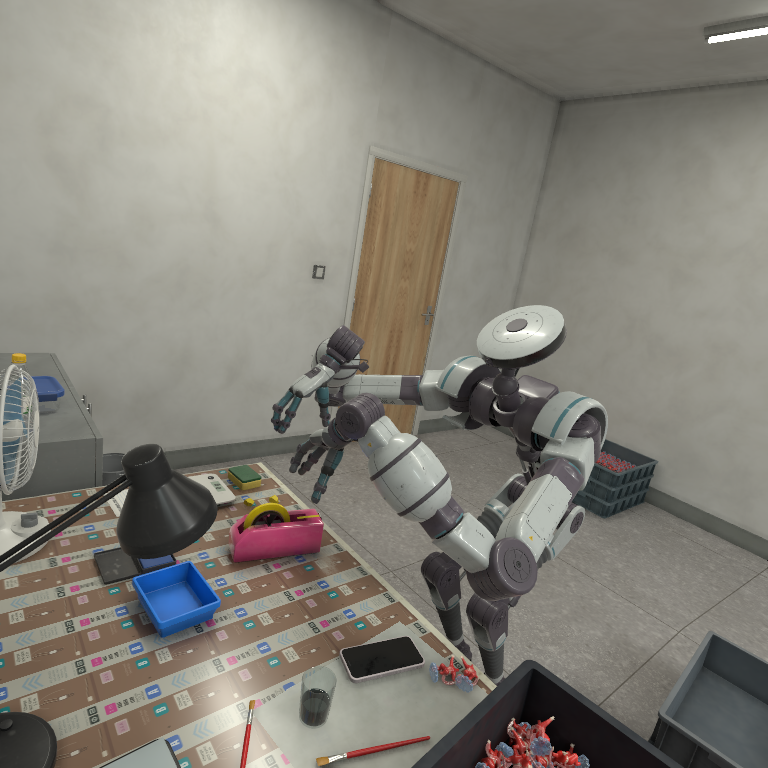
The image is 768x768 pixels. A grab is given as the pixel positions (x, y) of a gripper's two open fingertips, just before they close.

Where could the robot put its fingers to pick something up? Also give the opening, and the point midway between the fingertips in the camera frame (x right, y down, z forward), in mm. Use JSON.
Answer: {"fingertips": [[432, 665], [455, 690]], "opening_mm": 64, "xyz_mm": [112, 549, 969]}

